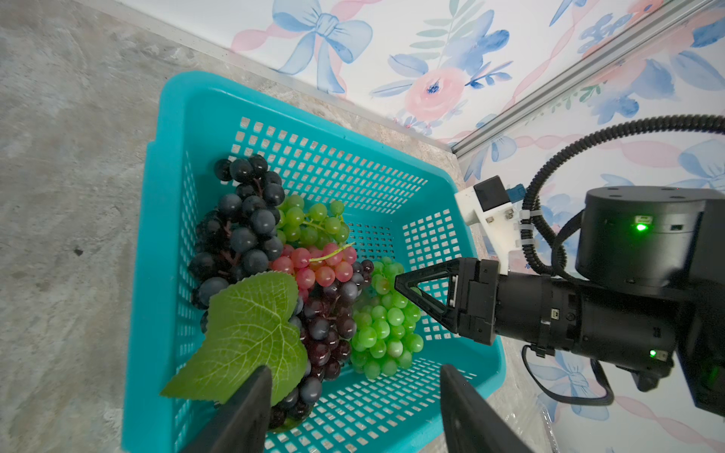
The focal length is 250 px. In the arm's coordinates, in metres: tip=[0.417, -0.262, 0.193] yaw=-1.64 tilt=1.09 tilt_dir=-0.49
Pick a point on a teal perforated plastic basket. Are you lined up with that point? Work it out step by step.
Teal perforated plastic basket: pixel (220, 120)
Spot straight below the gripper: (231, 372)
Gap right in the image ≈ -0.065 m
Gap up in the image ≈ 0.160 m
Image right, in the arm's axes = (cos(yaw), sin(yaw)) = (cos(-1.64), sin(-1.64)) = (-0.069, -0.998)
Image up, in the arm's axes = (-sin(yaw), cos(yaw)) = (0.998, -0.069)
Move = gap right · image right + gap up · image up = -0.065 · (-0.069, -0.998) + 0.160 · (0.998, -0.069) = (0.164, 0.054) m
New position = tip + move = (0.417, -0.262) + (0.164, 0.054) = (0.581, -0.208) m
Length of the move = √(0.164² + 0.054²) = 0.173 m
Lined up (within 0.02 m)? 0.173 ≥ 0.02, so no
